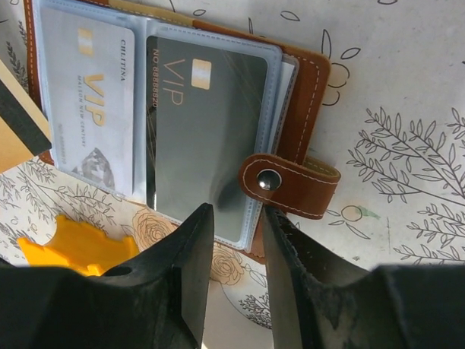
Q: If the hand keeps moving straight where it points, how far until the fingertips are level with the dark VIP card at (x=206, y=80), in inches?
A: 1.2
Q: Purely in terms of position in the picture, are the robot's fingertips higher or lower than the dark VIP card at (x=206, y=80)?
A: Lower
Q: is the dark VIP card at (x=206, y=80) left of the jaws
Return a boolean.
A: True
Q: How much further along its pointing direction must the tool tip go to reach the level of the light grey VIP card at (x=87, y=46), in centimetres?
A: 5.7
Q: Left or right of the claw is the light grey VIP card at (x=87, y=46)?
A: left
